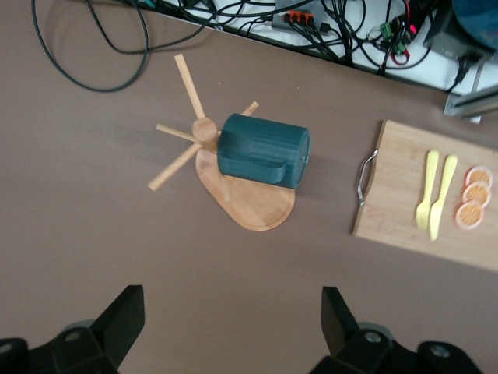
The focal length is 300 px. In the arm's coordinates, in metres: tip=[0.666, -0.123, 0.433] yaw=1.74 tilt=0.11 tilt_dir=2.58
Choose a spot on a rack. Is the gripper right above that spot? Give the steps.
Rack: at (253, 206)
Where the gripper would land: (231, 220)
Offset right in the picture ≈ 0.043 m
Offset up in the picture ≈ 0.027 m
Picture right, in the arm's axes = (cos(yaw), sin(yaw)) = (cos(1.74), sin(1.74)) = (-0.168, 0.986)
Picture up, in the arm's axes = (-sin(yaw), cos(yaw)) = (-0.986, -0.168)
Move = offset right * picture right + offset up * picture up = 0.043 * (-0.168, 0.986) + 0.027 * (-0.986, -0.168) = (-0.034, 0.038) m
Target = tip + move = (0.666, -0.123) + (-0.034, 0.038) = (0.632, -0.085) m
Distance to move = sqrt((-0.034)^2 + 0.038^2) = 0.051 m
Lined up (within 0.02 m)? 0.051 >= 0.02, so no
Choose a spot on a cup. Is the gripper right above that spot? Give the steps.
Cup: at (261, 152)
Where the gripper would land: (231, 220)
Offset right in the picture ≈ 0.034 m
Offset up in the picture ≈ 0.102 m
Picture right, in the arm's axes = (cos(yaw), sin(yaw)) = (cos(1.74), sin(1.74)) = (-0.168, 0.986)
Picture up, in the arm's axes = (-sin(yaw), cos(yaw)) = (-0.986, -0.168)
Move = offset right * picture right + offset up * picture up = 0.034 * (-0.168, 0.986) + 0.102 * (-0.986, -0.168) = (-0.106, 0.016) m
Target = tip + move = (0.666, -0.123) + (-0.106, 0.016) = (0.560, -0.107) m
Distance to move = sqrt((-0.106)^2 + 0.016^2) = 0.107 m
Lined up (within 0.02 m)? 0.107 >= 0.02, so no
